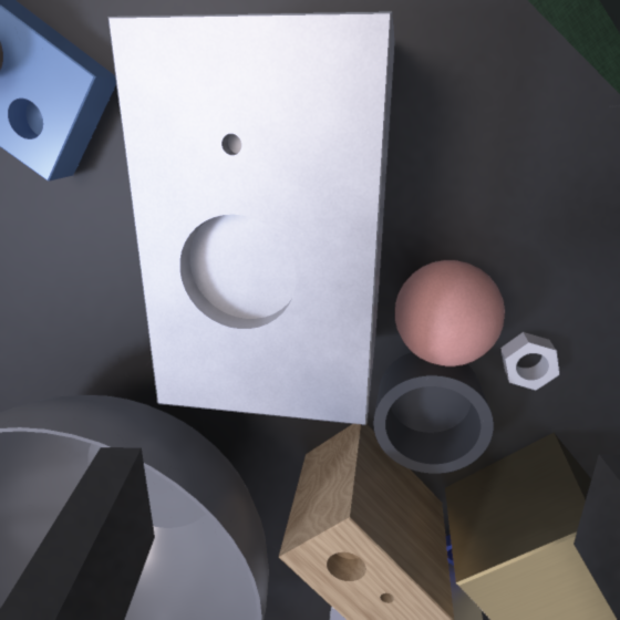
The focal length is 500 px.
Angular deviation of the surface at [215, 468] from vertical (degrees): 15 degrees
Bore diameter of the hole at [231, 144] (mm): 6 millimetres
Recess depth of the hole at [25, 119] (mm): 10 millimetres
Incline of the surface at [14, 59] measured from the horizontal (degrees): 0 degrees
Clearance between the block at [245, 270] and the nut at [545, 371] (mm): 53 millimetres
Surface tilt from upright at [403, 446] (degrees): 3 degrees
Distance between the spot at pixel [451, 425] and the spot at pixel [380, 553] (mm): 67 millimetres
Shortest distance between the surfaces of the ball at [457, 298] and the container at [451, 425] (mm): 5 millimetres
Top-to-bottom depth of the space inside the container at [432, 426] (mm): 21 millimetres
